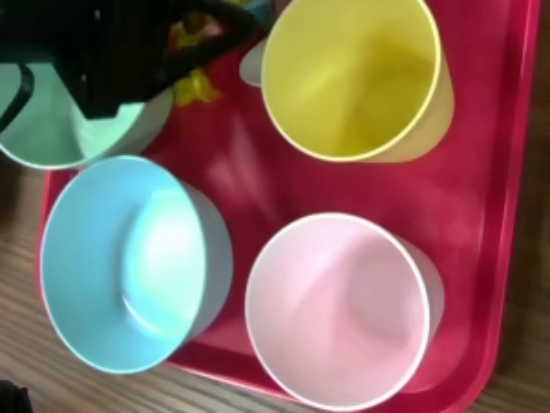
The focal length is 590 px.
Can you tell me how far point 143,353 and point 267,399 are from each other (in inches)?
2.96

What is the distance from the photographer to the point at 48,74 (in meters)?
0.380

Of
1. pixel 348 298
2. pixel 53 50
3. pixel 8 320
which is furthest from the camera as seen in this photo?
pixel 8 320

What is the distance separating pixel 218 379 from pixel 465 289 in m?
0.144

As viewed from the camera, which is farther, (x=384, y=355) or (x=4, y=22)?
(x=384, y=355)

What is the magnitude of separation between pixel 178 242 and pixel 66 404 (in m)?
0.144

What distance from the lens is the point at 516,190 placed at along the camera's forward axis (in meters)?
0.264

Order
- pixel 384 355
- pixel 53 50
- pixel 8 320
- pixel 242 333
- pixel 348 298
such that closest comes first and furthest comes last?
pixel 53 50
pixel 384 355
pixel 348 298
pixel 242 333
pixel 8 320

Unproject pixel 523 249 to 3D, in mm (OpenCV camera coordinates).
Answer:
(119, 21, 277)

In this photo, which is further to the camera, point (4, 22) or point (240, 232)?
point (240, 232)

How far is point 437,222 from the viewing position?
295mm

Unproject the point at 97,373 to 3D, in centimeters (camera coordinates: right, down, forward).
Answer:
(-11.6, 11.0, 39.7)

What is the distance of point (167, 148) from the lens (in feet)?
1.240

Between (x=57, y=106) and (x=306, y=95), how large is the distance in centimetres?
18.8

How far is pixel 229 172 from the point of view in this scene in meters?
0.355

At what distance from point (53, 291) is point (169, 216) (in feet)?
0.264

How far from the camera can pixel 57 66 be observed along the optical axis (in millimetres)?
268

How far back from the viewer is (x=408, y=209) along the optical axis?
30.2 cm

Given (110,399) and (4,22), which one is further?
(110,399)

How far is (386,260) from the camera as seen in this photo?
11.48 inches

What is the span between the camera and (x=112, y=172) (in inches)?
13.78

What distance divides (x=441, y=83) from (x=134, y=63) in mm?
133

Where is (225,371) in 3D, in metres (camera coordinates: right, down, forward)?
(-0.027, 0.092, 0.335)
